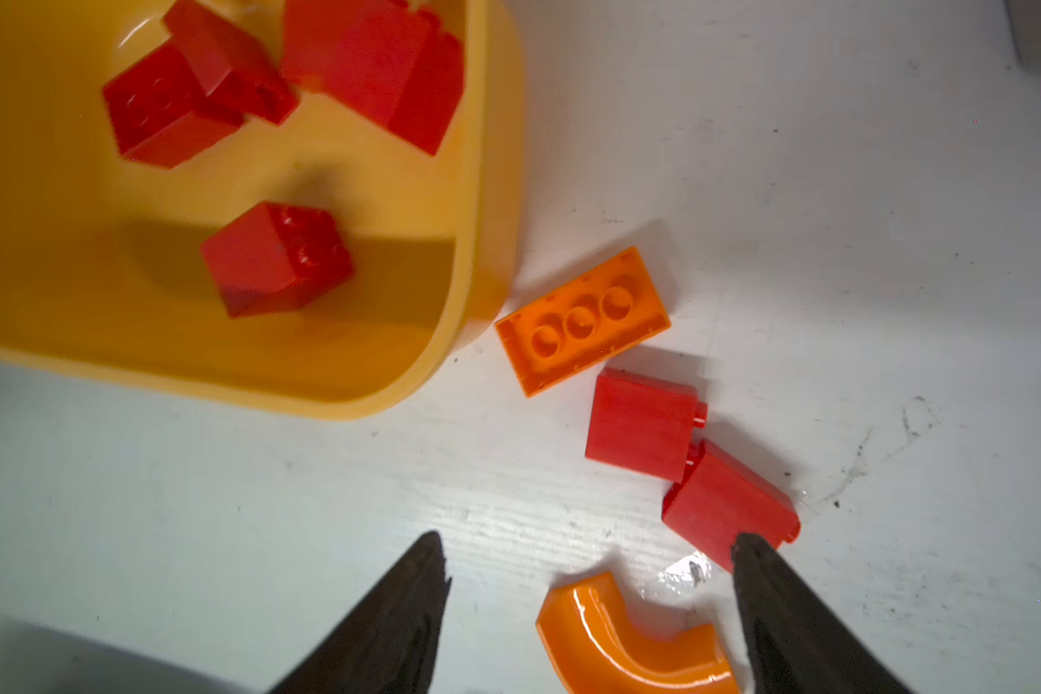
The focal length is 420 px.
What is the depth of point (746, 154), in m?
0.159
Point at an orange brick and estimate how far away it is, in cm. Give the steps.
Position in the image: (604, 311)
Opposite edges: (509, 358), (653, 286)
Size in pixels = √((653 - 509)² + (358 - 286)²) = 161 px
Physical size ≈ 6.3 cm
Distance from the camera = focal length · physical size / size in pixels = 420 · 6.3 / 161 = 16.4 cm
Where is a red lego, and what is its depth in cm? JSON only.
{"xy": [276, 258], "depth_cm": 16.5}
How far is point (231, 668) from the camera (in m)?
0.234
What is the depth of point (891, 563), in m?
0.159
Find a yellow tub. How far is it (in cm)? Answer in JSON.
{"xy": [91, 285], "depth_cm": 20.5}
